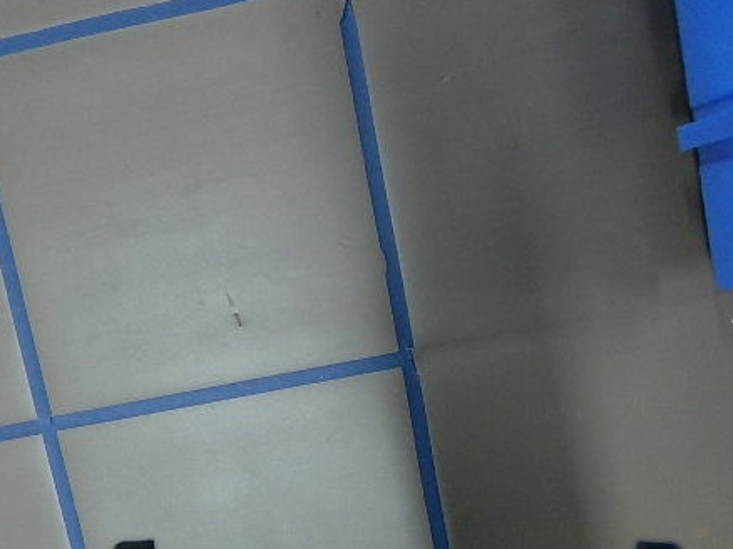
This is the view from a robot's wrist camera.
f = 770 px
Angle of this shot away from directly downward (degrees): 5
